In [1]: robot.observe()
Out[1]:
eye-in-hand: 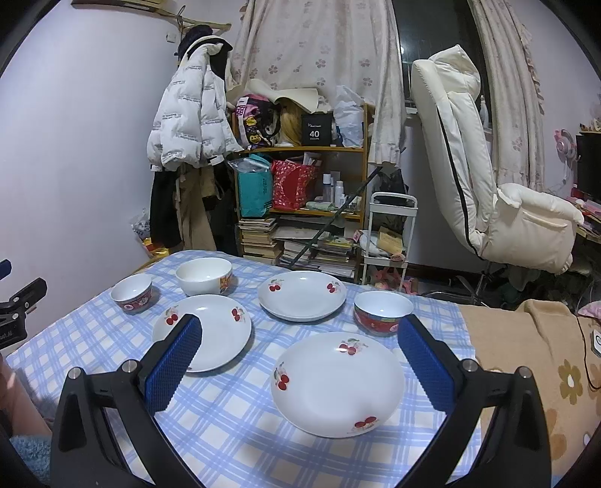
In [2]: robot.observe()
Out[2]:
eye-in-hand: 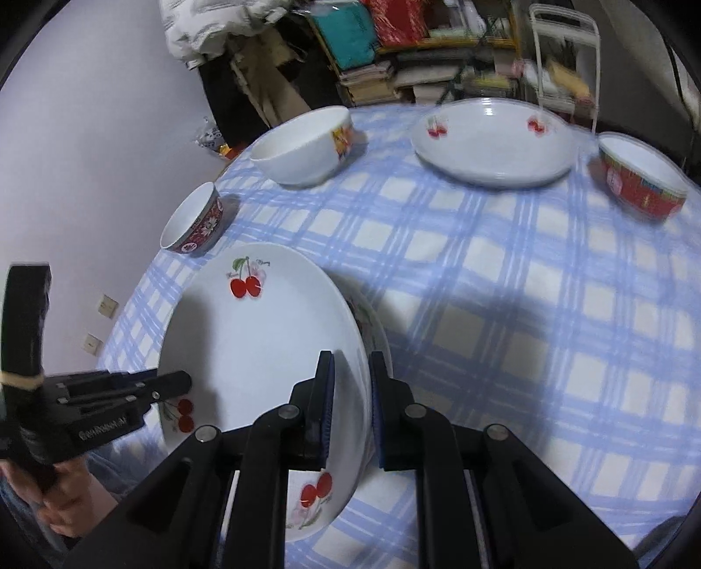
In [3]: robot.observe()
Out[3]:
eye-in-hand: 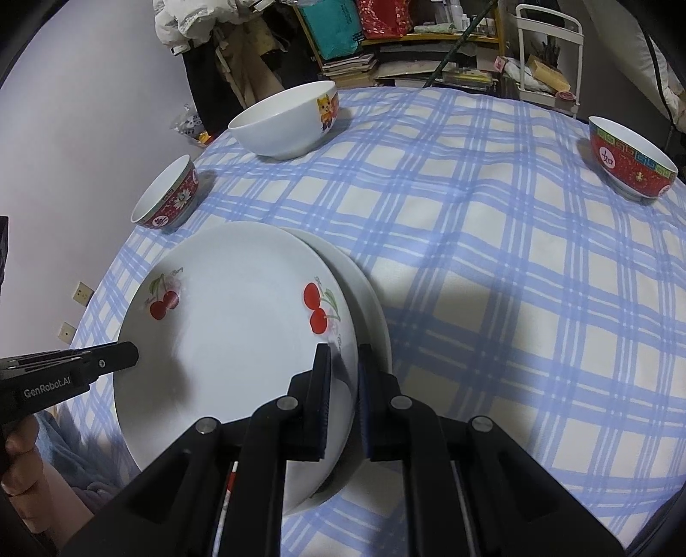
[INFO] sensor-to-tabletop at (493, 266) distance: 14.4 cm
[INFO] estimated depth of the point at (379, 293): 16.1 cm
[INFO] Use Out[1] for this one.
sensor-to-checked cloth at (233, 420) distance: 23.7 cm
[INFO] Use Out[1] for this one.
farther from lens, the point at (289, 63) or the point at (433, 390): the point at (289, 63)
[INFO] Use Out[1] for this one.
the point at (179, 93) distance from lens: 79.6 cm
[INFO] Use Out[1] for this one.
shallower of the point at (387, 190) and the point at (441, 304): the point at (441, 304)
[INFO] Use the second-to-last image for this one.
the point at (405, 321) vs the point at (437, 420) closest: the point at (437, 420)
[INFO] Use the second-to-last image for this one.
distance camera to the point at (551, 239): 16.7 cm
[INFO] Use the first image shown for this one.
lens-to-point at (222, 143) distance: 101.8 cm
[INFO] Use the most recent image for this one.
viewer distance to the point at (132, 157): 76.4 cm
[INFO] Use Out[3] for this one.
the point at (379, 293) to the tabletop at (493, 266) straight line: 7.5 cm
